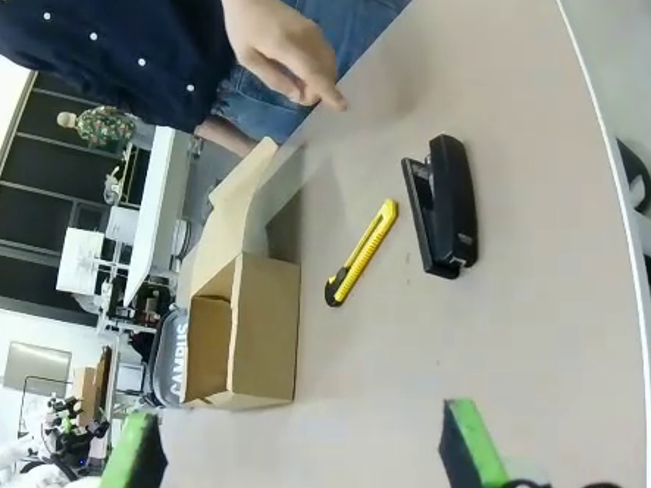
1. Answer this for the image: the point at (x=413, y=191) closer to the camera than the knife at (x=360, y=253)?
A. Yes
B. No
A.
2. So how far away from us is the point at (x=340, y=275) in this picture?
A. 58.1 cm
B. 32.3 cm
A.
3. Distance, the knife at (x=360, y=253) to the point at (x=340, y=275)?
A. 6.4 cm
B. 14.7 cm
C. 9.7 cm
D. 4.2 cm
D.
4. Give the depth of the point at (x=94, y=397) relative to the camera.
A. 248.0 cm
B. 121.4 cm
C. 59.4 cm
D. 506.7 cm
A.
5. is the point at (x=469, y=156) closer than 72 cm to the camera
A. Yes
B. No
A.
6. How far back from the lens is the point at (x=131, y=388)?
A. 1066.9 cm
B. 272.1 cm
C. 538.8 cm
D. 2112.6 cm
C.
